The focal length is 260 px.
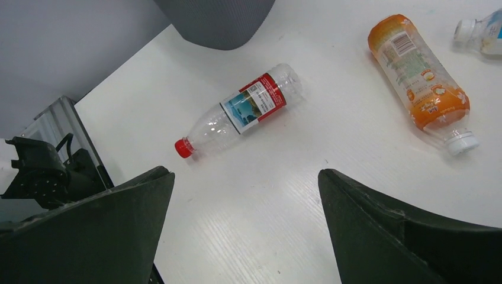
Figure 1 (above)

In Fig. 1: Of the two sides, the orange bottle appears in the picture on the right.
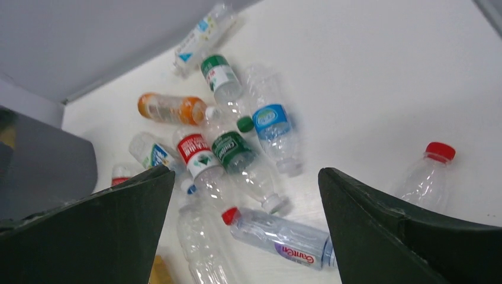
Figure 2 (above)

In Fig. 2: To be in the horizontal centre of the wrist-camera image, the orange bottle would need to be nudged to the right.
